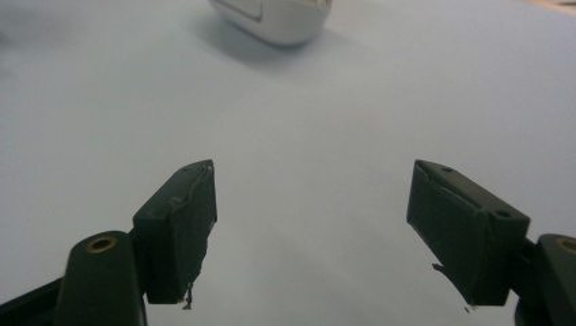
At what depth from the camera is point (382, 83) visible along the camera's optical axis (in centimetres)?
24.3

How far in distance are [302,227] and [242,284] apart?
4.7cm

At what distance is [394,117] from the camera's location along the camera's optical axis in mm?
223

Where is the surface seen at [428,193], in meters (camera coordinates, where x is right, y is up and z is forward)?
(0.041, -0.009, 0.086)

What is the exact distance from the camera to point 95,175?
20.5 cm

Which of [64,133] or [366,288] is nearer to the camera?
[366,288]

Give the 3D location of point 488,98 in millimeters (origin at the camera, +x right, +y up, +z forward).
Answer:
(158, 50, 230)

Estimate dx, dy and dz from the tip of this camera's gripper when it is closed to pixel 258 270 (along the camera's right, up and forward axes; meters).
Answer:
(-0.025, -0.054, 0.053)

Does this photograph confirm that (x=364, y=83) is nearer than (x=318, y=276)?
No

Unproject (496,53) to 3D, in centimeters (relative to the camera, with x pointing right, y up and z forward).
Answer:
(18.5, 9.6, 25.9)

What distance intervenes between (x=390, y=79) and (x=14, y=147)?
299 mm

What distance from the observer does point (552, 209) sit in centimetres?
17.8

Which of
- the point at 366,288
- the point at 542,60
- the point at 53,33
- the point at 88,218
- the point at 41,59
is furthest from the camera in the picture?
the point at 53,33

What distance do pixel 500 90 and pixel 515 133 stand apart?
0.146ft

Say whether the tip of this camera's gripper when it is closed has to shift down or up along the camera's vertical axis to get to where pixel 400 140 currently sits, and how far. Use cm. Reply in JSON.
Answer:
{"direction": "up", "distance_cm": 2.2}

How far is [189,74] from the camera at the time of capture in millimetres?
259

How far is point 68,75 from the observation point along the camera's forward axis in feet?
0.871

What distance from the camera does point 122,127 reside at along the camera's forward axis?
22.9 cm

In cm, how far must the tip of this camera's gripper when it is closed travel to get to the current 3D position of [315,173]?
8.7

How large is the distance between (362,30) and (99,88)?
0.803 feet

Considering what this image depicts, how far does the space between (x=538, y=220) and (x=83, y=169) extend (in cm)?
29.9

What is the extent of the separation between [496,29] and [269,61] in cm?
21.8

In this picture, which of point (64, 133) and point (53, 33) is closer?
point (64, 133)

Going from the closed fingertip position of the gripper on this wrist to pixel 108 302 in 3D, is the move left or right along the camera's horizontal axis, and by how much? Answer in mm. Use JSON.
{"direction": "left", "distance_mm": 40}

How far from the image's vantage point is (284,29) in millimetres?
241

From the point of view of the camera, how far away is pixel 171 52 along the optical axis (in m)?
0.277

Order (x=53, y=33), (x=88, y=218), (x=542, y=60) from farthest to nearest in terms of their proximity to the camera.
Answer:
(x=53, y=33) → (x=542, y=60) → (x=88, y=218)
